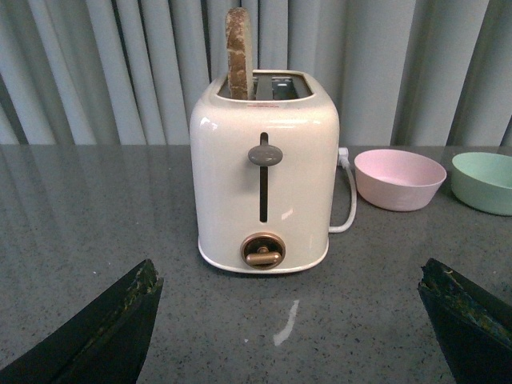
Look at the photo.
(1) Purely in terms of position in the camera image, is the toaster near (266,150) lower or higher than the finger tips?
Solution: In the camera image, the toaster near (266,150) appears higher than the finger tips.
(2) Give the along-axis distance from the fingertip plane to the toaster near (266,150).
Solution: Around 4.9 inches to go.
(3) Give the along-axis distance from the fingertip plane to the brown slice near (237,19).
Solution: Around 9.5 inches to go.
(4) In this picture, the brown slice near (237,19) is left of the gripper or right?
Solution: Left, as far as I can tell.
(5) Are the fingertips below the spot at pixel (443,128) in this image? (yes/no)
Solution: Yes.
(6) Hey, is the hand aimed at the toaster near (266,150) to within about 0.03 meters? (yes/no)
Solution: Yes
